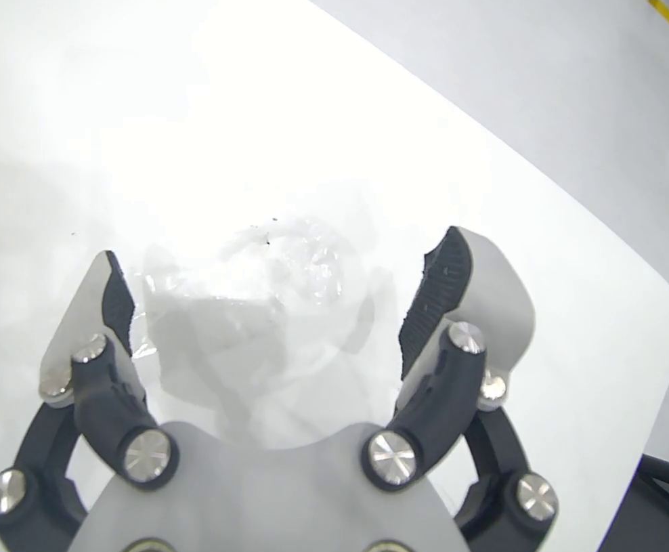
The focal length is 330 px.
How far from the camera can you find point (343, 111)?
6.29 inches

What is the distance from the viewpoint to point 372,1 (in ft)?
2.780

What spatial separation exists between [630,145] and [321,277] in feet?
4.848

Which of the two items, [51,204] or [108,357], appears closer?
[108,357]

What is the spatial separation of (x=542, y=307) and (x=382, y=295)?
91mm

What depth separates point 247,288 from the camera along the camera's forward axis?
14.1cm

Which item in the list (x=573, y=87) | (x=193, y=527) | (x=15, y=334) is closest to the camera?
(x=193, y=527)

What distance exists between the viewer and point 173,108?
135 millimetres

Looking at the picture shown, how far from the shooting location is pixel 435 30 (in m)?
0.908

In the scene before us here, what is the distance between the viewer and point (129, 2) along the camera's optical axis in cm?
13.0

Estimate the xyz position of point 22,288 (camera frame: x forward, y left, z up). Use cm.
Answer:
(11.7, 13.2, -0.7)

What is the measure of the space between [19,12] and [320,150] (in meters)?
0.168

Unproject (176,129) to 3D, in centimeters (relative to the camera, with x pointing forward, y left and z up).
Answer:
(13.5, 7.5, 6.9)

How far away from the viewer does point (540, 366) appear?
0.179m

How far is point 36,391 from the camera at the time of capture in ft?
0.388

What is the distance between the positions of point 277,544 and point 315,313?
3.98 inches

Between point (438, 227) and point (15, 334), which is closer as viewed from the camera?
point (15, 334)

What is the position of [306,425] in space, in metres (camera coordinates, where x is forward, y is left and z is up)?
(0.146, 0.013, -0.064)

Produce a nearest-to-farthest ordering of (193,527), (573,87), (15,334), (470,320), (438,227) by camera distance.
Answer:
(193,527), (470,320), (15,334), (438,227), (573,87)

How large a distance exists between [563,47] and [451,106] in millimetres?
1358

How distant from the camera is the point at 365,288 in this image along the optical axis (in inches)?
6.13

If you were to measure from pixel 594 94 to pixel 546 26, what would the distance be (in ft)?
0.946

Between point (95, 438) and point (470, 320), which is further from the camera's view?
point (470, 320)
